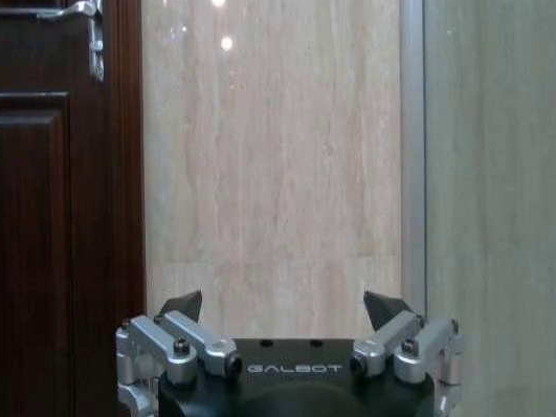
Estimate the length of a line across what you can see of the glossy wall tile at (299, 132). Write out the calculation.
Physical size ≈ 49.6 cm
Edge pixels: (144, 134), (399, 132)
Size in pixels = sqrt((399 - 144)^2 + (134 - 132)^2) = 255 px
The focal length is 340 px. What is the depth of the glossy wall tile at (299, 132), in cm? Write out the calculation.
Depth = focal length * physical size / size in pixels = 340 * 49.6 / 255 = 66.1 cm
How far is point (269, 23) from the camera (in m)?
0.660
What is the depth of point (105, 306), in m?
0.735
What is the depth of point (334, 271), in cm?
66.5
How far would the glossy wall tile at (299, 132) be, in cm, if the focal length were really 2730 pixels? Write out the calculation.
Depth = focal length * physical size / size in pixels = 2730 * 49.6 / 255 = 531.0 cm
